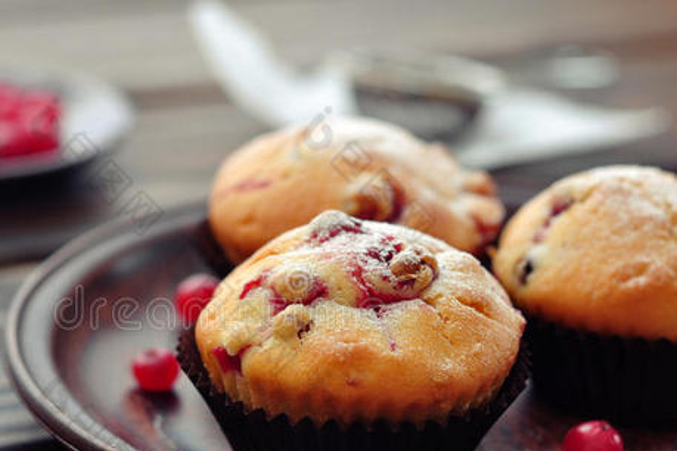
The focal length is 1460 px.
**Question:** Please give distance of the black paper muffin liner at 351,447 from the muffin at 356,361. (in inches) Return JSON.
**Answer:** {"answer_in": 0.8}

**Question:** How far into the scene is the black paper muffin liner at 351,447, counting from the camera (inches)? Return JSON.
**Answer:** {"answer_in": 12.1}

